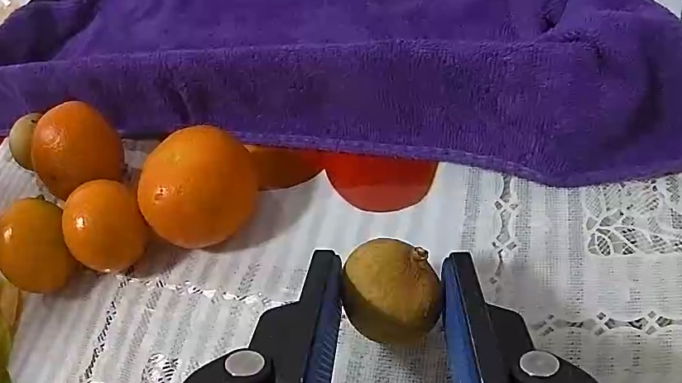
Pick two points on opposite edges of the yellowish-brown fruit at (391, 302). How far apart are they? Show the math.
Actual size ≈ 2.5 cm
Edges: (391, 238), (391, 346)
Apparent size = 346 - 238 = 108 px
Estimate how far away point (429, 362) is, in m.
0.12
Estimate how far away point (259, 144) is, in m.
0.18
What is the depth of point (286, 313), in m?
0.09
